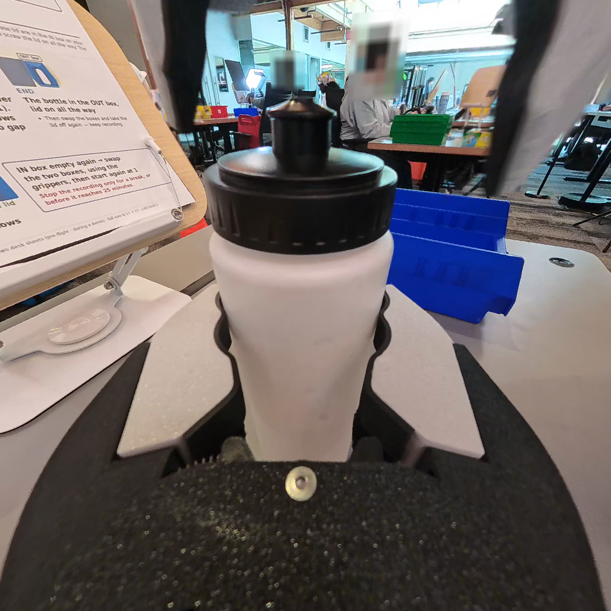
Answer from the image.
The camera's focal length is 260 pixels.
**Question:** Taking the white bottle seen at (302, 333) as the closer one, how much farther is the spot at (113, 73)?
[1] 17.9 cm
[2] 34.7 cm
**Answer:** 1

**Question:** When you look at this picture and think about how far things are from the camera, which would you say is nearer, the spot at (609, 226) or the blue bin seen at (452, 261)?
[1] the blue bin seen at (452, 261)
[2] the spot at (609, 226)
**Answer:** 1

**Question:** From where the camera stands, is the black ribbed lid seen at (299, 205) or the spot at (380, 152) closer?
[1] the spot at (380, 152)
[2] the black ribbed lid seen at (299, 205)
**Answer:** 2

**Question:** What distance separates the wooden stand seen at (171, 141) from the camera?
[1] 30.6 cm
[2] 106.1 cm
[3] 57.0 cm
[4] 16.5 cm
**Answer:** 1

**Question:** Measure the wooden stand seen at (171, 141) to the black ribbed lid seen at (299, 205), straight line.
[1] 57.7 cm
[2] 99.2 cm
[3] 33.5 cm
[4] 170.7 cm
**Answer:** 3

